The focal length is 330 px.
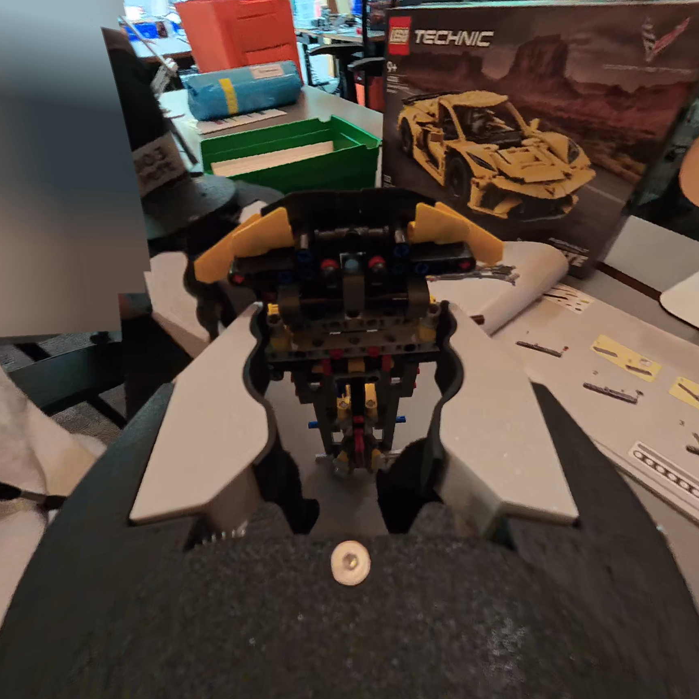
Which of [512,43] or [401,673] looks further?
[512,43]

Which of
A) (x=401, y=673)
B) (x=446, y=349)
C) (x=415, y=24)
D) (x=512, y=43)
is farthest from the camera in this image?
(x=415, y=24)

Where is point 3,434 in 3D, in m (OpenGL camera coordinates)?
(-0.233, -0.056, -0.229)

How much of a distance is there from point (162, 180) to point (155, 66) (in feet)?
4.736

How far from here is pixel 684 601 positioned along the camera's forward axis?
4.9 centimetres

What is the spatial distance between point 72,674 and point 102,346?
19.60 inches

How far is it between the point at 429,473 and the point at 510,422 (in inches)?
0.90

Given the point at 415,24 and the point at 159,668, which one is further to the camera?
the point at 415,24

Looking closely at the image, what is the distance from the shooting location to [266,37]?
1.118 meters

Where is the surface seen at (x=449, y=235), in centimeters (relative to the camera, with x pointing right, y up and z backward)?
(3.5, 4.0, -11.3)

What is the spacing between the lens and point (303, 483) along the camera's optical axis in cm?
28.6

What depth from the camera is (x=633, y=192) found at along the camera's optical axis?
34.2 centimetres

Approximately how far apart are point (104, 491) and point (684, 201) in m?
2.581

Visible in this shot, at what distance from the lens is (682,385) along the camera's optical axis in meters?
0.315

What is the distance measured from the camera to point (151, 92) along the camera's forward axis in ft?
0.556

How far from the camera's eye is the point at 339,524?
26.4 cm

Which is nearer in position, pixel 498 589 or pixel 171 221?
pixel 498 589

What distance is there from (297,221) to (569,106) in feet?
1.358

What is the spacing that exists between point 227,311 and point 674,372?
1.391 ft

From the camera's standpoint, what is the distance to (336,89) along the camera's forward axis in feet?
12.315

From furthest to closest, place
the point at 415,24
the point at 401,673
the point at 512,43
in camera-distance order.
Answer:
the point at 415,24, the point at 512,43, the point at 401,673

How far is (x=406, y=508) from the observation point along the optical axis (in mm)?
268

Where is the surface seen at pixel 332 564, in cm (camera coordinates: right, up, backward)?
(-0.2, -3.3, -5.2)
